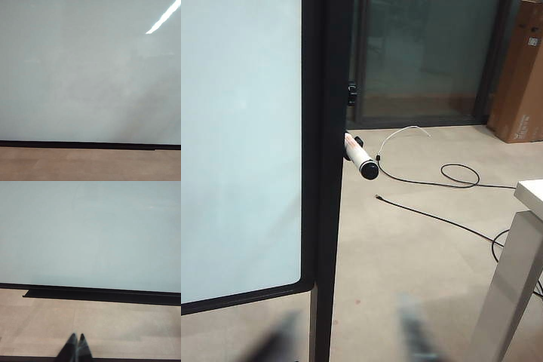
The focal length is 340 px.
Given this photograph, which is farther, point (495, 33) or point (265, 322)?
point (495, 33)

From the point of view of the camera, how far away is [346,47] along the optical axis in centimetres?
26.8

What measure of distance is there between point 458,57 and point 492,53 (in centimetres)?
25.9

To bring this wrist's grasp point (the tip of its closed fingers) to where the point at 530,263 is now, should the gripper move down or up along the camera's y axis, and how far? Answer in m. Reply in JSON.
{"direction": "down", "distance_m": 0.079}

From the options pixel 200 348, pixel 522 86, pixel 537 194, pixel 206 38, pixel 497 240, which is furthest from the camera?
pixel 522 86

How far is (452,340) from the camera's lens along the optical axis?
42.60 inches

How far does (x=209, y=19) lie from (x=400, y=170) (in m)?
1.893

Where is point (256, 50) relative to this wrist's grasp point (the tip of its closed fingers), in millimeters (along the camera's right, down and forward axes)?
(-76, -135, 168)

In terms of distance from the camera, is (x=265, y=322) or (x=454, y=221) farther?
(x=454, y=221)

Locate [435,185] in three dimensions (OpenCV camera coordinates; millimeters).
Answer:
(429, 24, 1976)

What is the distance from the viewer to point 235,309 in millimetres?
1184

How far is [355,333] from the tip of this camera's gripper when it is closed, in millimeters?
1082

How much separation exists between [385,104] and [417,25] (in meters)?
0.577

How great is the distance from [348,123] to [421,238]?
127.7cm

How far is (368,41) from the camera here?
229.8 centimetres

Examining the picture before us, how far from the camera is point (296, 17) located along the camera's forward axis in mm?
260

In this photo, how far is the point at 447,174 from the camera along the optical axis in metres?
2.104

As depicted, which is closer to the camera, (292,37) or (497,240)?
(292,37)

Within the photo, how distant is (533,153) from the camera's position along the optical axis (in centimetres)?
250.3

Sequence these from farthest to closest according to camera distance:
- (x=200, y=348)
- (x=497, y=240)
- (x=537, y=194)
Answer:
(x=497, y=240) → (x=200, y=348) → (x=537, y=194)

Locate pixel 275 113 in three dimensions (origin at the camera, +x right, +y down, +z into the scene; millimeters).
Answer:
(-72, -56, 292)

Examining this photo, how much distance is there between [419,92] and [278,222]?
240.0 cm

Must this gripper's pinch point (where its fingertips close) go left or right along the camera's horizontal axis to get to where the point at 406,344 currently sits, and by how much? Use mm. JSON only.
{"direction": "right", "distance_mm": 140}

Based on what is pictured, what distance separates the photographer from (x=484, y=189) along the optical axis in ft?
6.448

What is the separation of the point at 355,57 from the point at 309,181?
2.161 meters

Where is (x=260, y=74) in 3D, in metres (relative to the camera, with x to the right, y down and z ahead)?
(-0.079, -0.083, 0.273)

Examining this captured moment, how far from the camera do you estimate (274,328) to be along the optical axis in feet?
3.695
